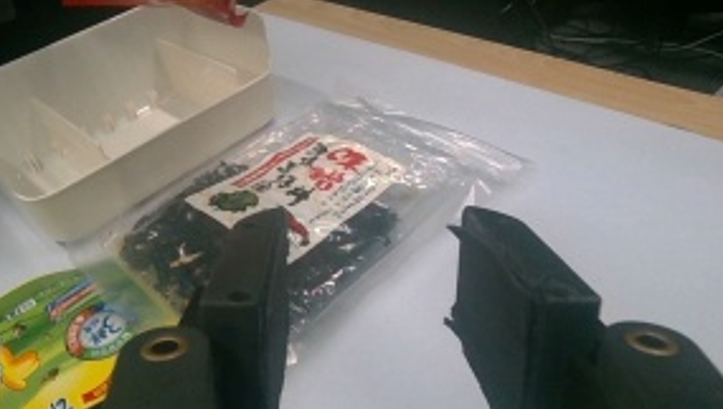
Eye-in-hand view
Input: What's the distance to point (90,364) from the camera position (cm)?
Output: I'd estimate 28.6 centimetres.
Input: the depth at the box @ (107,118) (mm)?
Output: 493 millimetres or so.
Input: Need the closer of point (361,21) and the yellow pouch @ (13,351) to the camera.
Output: The yellow pouch @ (13,351) is nearer the lens.
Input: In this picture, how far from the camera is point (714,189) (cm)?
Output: It's about 37.2 centimetres away.
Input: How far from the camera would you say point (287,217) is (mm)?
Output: Approximately 349 millimetres.
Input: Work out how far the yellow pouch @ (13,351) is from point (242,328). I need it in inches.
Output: The distance is about 11.5 inches.
